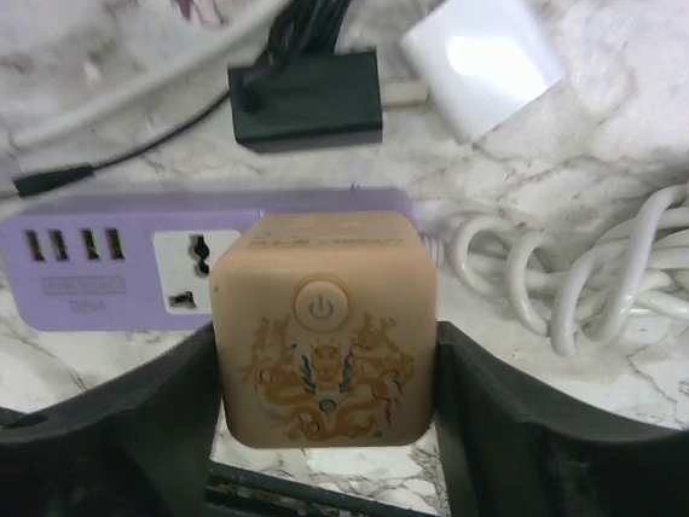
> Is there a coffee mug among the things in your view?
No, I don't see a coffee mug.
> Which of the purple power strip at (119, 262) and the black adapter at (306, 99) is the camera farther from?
The purple power strip.
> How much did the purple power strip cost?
I can't tell what the power strip cost from this photo.
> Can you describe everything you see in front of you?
My dark gripper fingers are on either side of a peach-coloured, rounded cube with a power button and a golden dragon design. Behind it, on a white marble-patterned surface, lies a purple power strip with a bundled white cord. Further back are a black adapter, a white block and some black and white cables.
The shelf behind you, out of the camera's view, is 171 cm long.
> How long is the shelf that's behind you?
The shelf behind me is 171 cm long.
